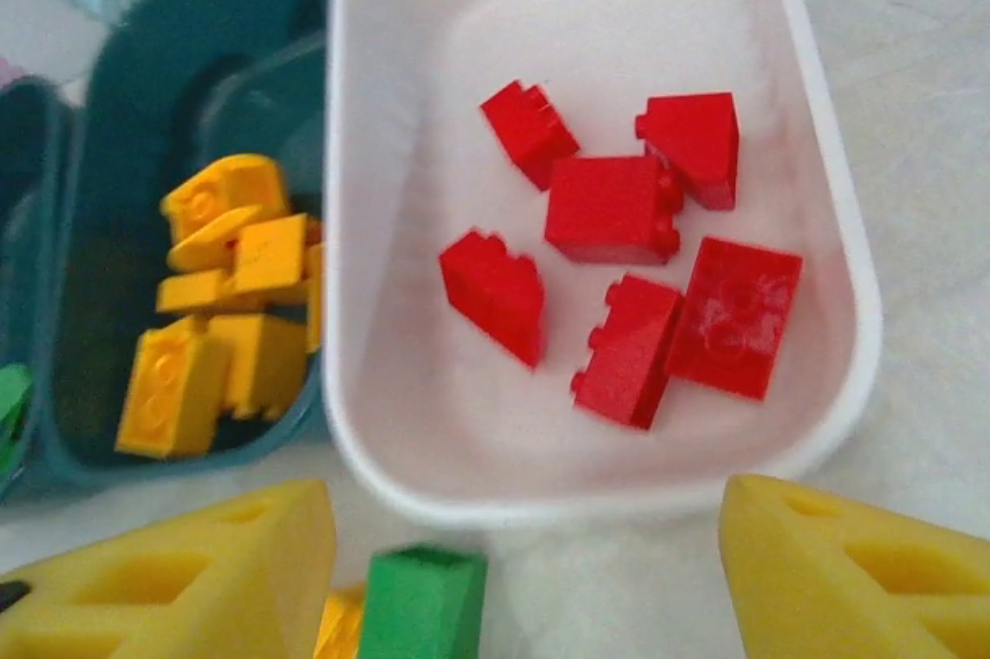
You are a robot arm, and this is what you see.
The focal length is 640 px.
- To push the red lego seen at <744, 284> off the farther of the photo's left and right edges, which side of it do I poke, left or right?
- Right
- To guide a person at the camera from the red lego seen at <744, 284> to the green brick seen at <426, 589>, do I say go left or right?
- Left
